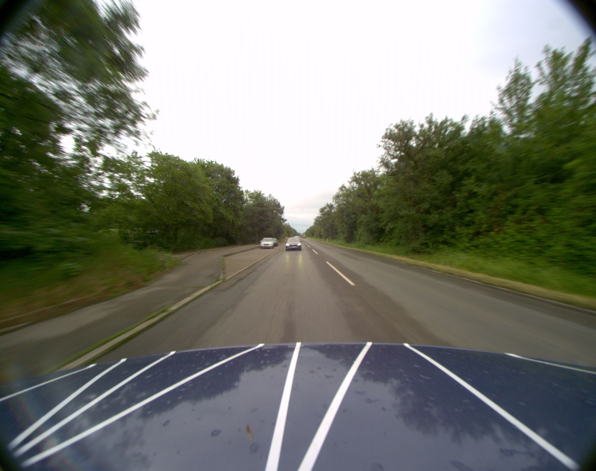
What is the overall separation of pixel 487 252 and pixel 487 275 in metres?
2.62

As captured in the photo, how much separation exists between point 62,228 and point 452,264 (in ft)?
53.8

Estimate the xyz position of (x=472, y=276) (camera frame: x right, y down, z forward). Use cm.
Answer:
(785, 173, 949)

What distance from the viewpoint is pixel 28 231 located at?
18.1ft

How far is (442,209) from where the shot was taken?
47.0ft

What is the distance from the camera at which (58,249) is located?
5.65 meters

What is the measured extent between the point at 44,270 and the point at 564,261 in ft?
51.0

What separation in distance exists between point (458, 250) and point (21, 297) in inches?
687

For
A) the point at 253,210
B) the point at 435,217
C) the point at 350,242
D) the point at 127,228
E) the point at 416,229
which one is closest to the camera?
the point at 435,217

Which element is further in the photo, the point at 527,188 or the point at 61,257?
the point at 527,188

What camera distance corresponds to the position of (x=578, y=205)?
24.6ft

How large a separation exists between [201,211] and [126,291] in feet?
67.2

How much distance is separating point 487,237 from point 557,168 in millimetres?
4934

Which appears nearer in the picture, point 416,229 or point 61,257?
point 61,257

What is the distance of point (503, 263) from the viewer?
9323 mm

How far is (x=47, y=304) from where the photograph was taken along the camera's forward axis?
14.8 feet

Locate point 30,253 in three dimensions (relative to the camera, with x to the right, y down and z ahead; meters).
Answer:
(-6.36, 0.37, 4.95)

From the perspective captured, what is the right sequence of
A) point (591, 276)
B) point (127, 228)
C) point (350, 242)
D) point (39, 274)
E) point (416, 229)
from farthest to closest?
point (350, 242), point (127, 228), point (416, 229), point (591, 276), point (39, 274)

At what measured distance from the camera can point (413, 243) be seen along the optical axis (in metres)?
18.0

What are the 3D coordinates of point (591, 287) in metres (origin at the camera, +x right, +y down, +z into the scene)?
(8.74, 1.48, 6.26)

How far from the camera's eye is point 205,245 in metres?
33.2

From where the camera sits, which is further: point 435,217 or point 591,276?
point 435,217

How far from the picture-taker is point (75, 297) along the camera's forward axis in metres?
4.98
